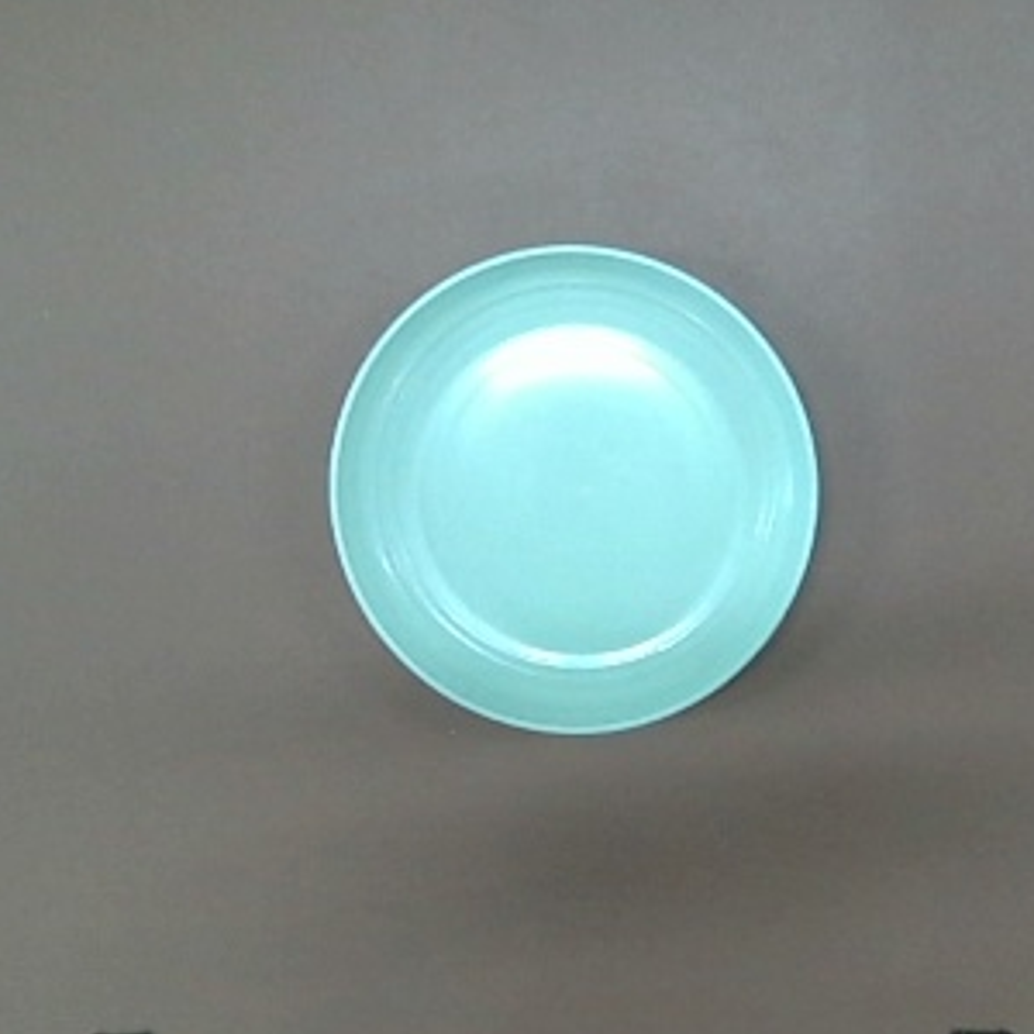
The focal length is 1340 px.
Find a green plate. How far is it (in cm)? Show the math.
Pixel: (573, 446)
Edge pixels: (573, 246), (573, 732)
Size in pixels = 732 − 246 = 486 px
Real size ≈ 19.7 cm
Distance from the camera = focal length × real size / size in pixels = 1340 × 19.7 / 486 = 54.3 cm
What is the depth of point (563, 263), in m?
0.529
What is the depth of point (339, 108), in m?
0.544
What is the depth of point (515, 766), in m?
0.578
